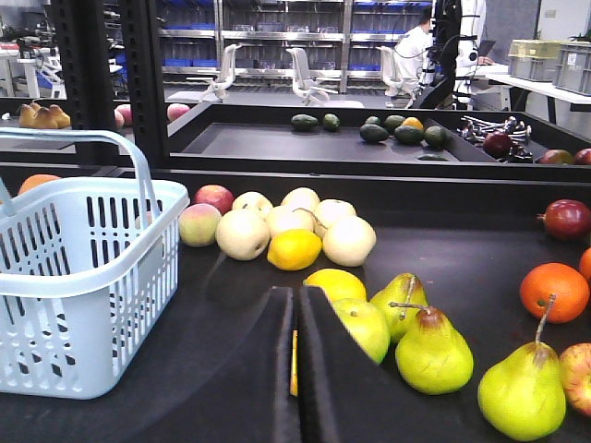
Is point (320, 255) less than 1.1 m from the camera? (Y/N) Y
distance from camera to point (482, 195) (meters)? 0.924 m or so.
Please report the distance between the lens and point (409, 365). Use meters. About 0.459 m.
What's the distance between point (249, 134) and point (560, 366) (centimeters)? It's about 121.9 cm.
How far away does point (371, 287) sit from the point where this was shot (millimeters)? Looks like 666 mm.
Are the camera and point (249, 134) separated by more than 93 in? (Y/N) N
